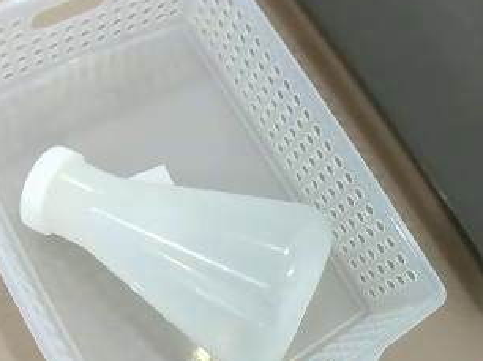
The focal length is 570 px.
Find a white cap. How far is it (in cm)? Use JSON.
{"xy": [59, 156], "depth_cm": 30.9}
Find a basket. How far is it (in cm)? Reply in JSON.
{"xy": [142, 65], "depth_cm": 39.6}
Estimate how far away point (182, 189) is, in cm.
31.3
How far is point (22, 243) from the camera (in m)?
0.339
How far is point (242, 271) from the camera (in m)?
0.286
